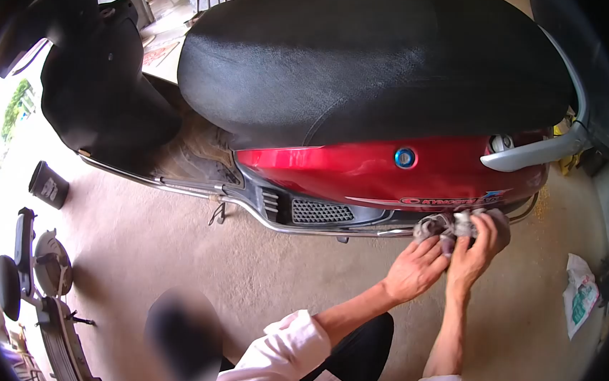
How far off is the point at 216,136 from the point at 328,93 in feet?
1.821

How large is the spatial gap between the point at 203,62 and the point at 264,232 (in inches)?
26.36

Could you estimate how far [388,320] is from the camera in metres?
0.472

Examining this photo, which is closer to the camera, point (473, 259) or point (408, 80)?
point (408, 80)

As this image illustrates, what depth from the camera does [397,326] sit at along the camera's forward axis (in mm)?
649

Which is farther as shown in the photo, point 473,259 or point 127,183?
point 127,183

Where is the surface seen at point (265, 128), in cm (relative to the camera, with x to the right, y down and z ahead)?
(-5.3, -8.5, 28.9)

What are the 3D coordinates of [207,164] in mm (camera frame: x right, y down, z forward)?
(-306, -82, 645)

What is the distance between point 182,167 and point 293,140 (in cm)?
54.7

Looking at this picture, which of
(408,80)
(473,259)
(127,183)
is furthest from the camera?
(127,183)

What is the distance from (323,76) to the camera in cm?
21.4

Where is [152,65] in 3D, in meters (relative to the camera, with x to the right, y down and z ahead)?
(-1.681, -1.405, 1.719)

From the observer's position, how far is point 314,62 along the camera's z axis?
0.700ft

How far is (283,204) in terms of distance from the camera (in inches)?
20.64

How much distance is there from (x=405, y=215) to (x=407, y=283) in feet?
0.487

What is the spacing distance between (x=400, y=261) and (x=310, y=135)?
0.920 feet

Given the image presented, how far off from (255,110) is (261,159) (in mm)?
232

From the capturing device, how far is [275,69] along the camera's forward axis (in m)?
0.236

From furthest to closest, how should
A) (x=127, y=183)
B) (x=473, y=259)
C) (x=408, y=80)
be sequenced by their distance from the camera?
1. (x=127, y=183)
2. (x=473, y=259)
3. (x=408, y=80)

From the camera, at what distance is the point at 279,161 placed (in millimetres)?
493

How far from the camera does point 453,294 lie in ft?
0.946

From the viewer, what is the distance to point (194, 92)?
32.4 cm
